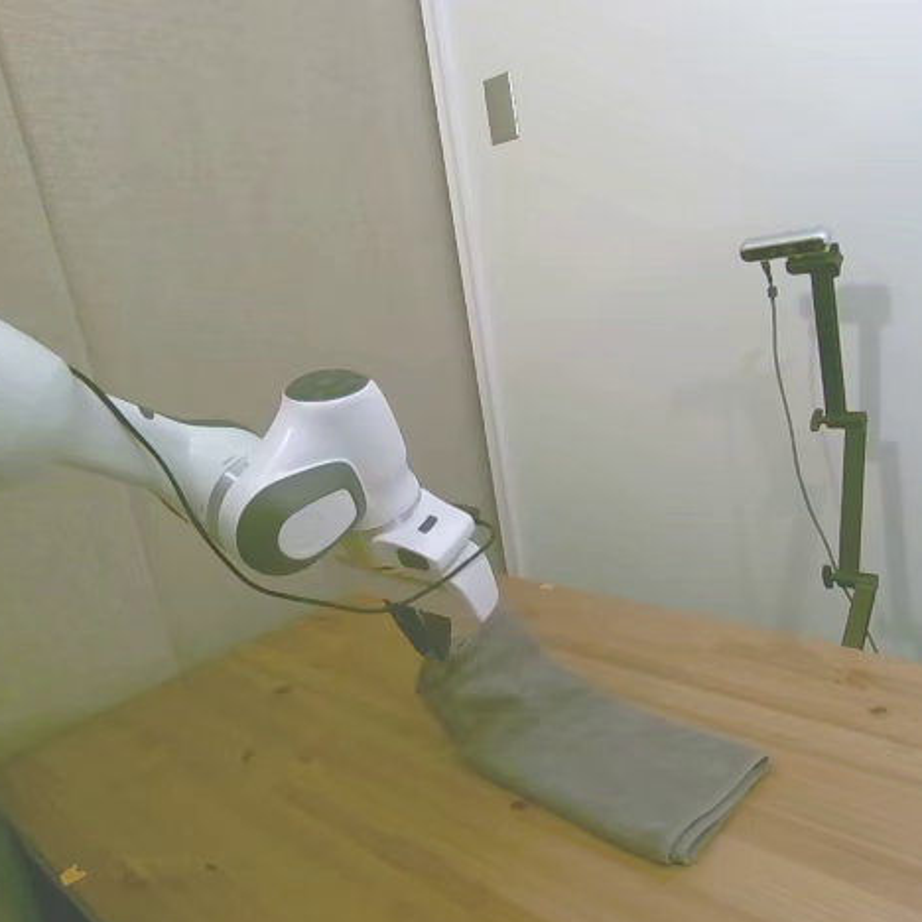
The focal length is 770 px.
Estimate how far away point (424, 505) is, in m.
0.717
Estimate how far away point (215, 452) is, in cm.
64.3
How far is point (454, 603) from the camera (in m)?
0.732
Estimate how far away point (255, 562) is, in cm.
60.0
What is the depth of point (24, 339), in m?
0.456
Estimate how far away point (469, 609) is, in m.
0.724
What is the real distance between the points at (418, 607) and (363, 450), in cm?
21.3
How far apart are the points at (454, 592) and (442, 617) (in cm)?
9.7
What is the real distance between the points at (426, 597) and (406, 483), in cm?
12.5
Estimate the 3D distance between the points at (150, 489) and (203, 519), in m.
0.060
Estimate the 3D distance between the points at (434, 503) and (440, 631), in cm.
16.5
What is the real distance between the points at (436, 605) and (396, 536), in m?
0.098
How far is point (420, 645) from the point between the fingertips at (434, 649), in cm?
2.1
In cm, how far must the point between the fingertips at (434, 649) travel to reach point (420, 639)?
2.5
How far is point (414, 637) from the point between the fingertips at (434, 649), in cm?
3.2
